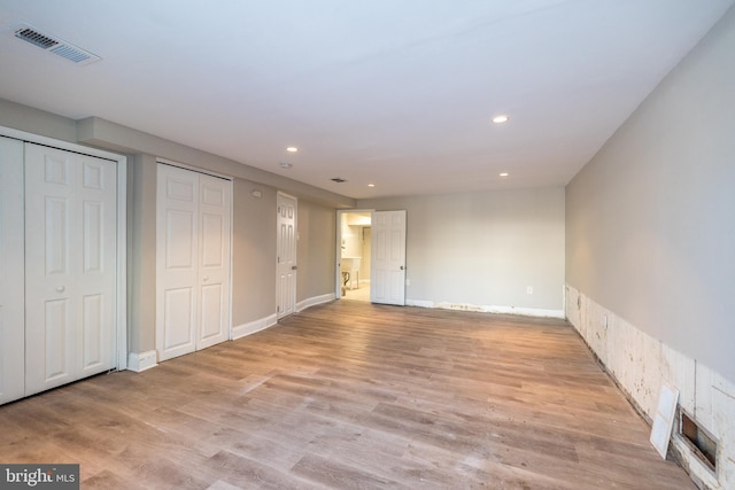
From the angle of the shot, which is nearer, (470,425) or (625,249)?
(470,425)

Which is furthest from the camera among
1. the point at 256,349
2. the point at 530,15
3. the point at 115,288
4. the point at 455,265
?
the point at 455,265

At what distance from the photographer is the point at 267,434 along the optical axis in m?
2.20

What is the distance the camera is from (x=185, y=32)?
5.36 ft

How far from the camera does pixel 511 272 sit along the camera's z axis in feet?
19.9

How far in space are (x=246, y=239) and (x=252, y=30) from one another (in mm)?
3331

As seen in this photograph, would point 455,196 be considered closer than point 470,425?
No

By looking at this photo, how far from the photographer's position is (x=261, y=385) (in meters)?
2.97

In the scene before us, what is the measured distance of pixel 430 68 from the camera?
1.94 metres

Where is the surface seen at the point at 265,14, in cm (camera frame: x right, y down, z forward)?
(-48, -110, 150)

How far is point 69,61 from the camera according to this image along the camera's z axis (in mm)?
1912

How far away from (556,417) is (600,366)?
1444mm

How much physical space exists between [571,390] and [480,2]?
3.15 metres

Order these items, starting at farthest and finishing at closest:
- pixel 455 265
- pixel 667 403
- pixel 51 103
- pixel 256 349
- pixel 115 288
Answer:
pixel 455 265 → pixel 256 349 → pixel 115 288 → pixel 51 103 → pixel 667 403

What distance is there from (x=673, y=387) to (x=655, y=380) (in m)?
0.28

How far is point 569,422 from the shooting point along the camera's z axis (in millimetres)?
2363

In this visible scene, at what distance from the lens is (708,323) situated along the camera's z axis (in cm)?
165

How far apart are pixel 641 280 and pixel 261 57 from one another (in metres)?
3.11

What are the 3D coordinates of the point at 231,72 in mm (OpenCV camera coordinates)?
(-870, -1101, 2018)

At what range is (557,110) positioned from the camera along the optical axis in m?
2.53

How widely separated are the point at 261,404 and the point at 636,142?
3.71 m

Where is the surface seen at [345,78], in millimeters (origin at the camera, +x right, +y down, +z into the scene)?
(-147, -1090, 2066)

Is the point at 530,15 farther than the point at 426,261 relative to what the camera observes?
No
